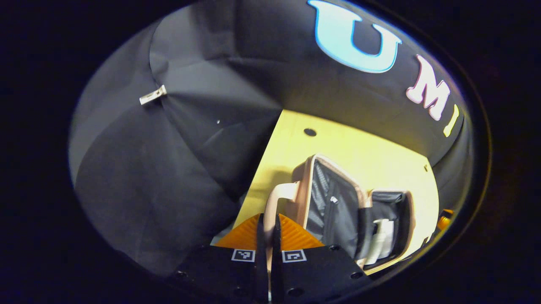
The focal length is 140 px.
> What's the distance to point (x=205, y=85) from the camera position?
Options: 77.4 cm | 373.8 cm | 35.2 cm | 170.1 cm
35.2 cm
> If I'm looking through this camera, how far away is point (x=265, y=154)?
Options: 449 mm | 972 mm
449 mm
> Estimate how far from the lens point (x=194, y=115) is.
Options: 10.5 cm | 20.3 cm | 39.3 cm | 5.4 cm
39.3 cm
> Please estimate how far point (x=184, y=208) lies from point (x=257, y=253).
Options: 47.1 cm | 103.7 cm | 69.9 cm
47.1 cm
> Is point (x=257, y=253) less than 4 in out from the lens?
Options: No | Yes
Yes
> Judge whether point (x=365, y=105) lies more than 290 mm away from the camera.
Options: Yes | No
Yes
